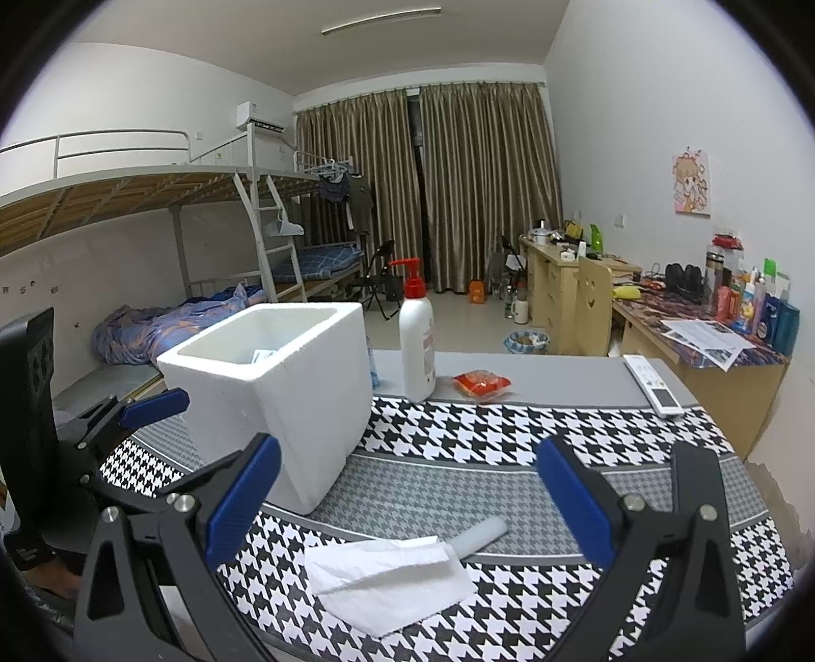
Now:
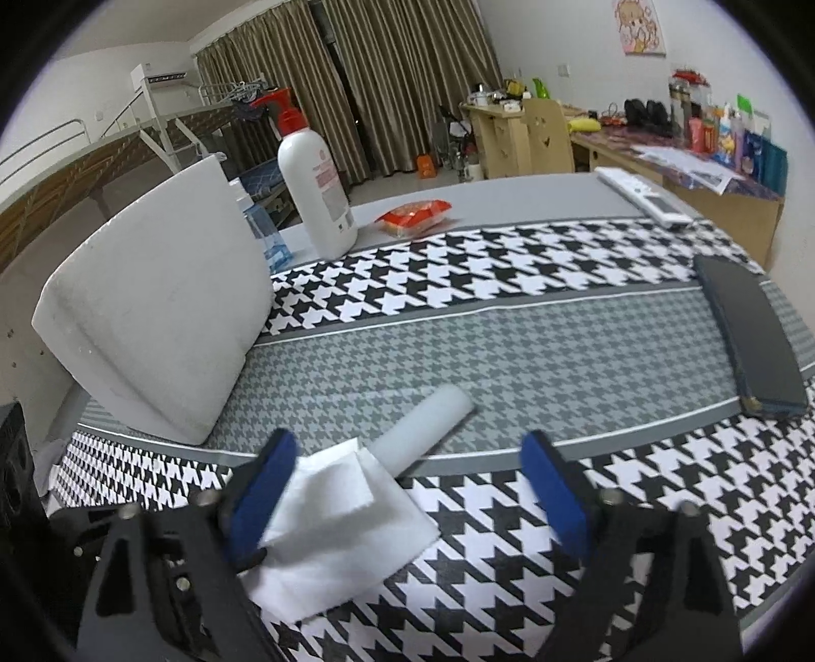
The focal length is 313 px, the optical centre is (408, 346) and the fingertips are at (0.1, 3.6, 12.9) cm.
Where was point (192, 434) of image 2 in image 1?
[306, 508]
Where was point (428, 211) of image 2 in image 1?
[494, 385]
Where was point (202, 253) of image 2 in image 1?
[342, 383]
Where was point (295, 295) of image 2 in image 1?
[385, 423]
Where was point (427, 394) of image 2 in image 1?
[480, 519]
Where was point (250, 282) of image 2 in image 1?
[360, 412]
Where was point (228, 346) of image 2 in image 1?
[340, 454]
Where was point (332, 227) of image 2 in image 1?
[423, 380]
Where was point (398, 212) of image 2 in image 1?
[471, 378]
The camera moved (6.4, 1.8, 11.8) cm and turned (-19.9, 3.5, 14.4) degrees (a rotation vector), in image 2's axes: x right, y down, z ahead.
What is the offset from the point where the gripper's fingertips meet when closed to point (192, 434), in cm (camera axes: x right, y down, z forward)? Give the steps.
Same point in image 1: (306, 508)
Lens distortion: too large to triangulate
Estimated depth: about 17.2 cm
Right of the camera: about -14.9 cm
Down from the camera: about 6.0 cm
From the fingertips = (right, down, depth) - fingertips = (-14.9, 6.0, 17.2) - (0.1, 3.6, 12.9) = (-15.0, 2.4, 4.3) cm
Would closing now pinch that exact spot? no
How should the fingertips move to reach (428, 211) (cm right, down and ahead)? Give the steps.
Same point in image 1: (494, 385)
Lens distortion: too large to triangulate
Estimated depth: about 29.6 cm
Right of the camera: about 2.0 cm
Down from the camera: about -13.8 cm
From the fingertips = (right, down, depth) - fingertips = (2.0, -13.8, 29.6) - (0.1, 3.6, 12.9) = (1.9, -17.4, 16.7) cm
Would closing now pinch that exact spot? no
